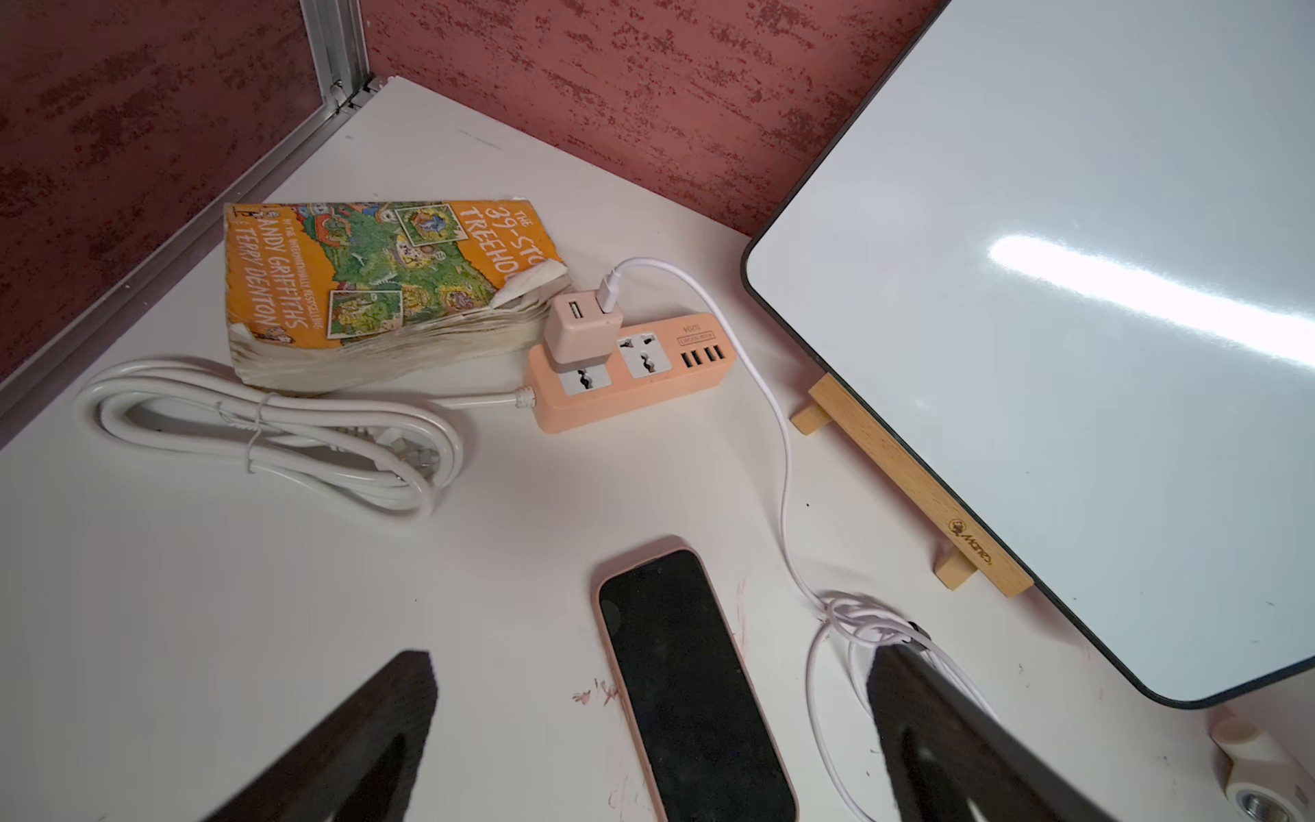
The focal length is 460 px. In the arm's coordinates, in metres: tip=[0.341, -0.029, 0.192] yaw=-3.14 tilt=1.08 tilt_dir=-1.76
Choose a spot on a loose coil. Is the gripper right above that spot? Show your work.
Loose coil: at (855, 618)
Spot straight below the gripper: (534, 704)
Offset right in the image ≈ 0.212 m
Offset up in the image ≈ 0.050 m
Image right, in the arm's axes = (cos(yaw), sin(yaw)) = (cos(-3.14), sin(-3.14)) = (-1.000, -0.002)
Image up, in the arm's axes = (-sin(yaw), cos(yaw)) = (0.002, -1.000)
Move = offset right × image right + offset up × image up = 0.212 × (-1.000, -0.002) + 0.050 × (0.002, -1.000) = (-0.212, -0.050) m
New position = tip + move = (0.341, -0.029) + (-0.212, -0.050) = (0.129, -0.079) m
Length of the move = √((-0.212)² + (-0.050)²) = 0.218 m
Lined up (within 0.02 m)? 0.218 ≥ 0.02, so no
